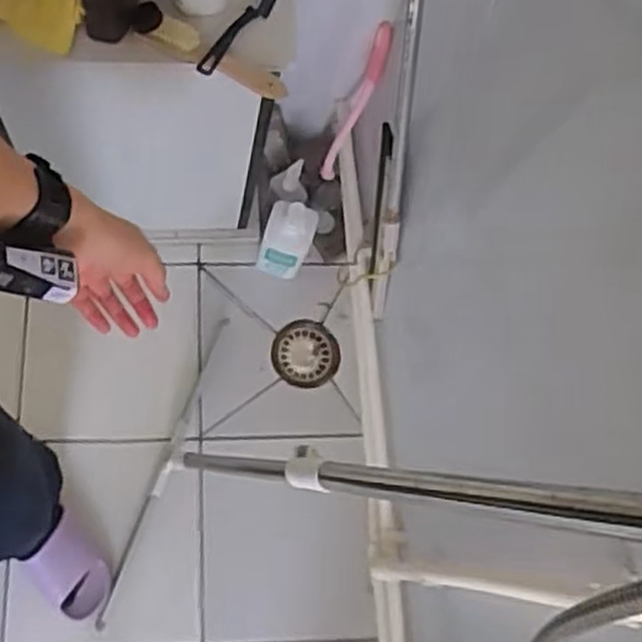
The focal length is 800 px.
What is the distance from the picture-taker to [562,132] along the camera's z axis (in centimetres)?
118.9

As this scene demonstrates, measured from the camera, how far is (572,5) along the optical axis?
1.03 meters

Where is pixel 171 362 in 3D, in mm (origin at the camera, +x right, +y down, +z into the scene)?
(-271, 71, 1442)

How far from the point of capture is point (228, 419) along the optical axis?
4.653 feet

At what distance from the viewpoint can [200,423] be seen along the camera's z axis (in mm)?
1413

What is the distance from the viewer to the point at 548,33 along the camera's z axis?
1.07 meters

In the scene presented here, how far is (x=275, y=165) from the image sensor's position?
1.42 metres

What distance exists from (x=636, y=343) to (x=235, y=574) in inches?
29.02

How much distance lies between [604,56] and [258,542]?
940 millimetres

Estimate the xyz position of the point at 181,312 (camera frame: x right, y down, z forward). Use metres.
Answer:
(-0.258, -0.019, 1.460)

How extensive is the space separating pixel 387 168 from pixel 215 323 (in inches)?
20.66

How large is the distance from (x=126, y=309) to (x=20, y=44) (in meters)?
0.38

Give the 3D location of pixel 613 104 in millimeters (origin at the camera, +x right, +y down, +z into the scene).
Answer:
(399, -306, 1142)

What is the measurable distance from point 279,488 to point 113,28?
880mm

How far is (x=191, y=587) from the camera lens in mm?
1322

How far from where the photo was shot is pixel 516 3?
103.4cm

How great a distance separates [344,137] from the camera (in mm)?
1309
